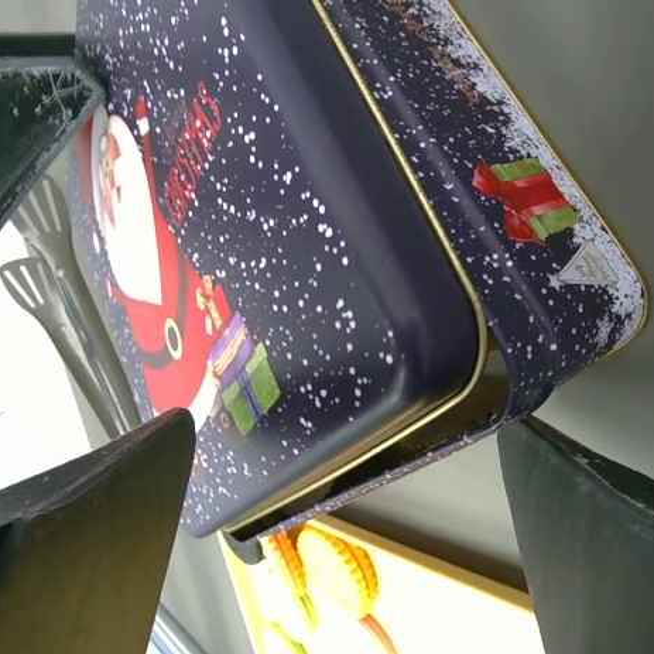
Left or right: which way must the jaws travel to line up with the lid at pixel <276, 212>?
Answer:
left
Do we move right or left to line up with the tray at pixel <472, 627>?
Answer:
right
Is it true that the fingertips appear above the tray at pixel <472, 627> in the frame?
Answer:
yes
